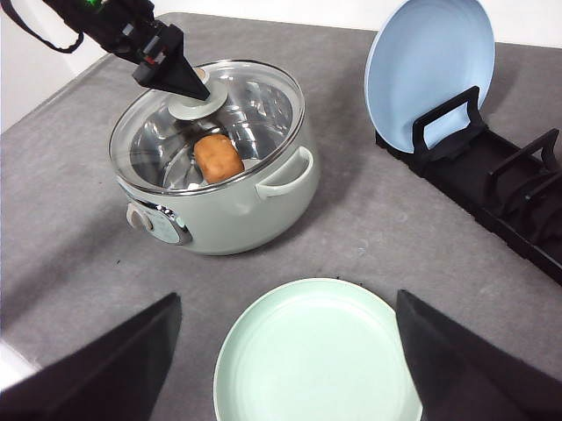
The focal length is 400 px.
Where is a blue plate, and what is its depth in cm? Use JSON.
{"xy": [434, 48], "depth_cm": 51.2}
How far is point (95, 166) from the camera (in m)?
0.684
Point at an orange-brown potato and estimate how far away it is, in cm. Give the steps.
Position in the image: (217, 158)
Edges: (199, 165), (235, 148)
Apparent size = √((235 - 199)² + (165 - 148)²) = 40 px
Physical size ≈ 4.9 cm
Distance = focal length × physical size / apparent size = 400 × 4.9 / 40 = 49.0 cm
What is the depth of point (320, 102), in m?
0.677
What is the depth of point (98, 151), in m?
0.708
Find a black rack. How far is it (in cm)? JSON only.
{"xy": [510, 189], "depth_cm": 47.5}
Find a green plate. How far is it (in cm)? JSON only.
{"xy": [313, 353], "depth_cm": 40.8}
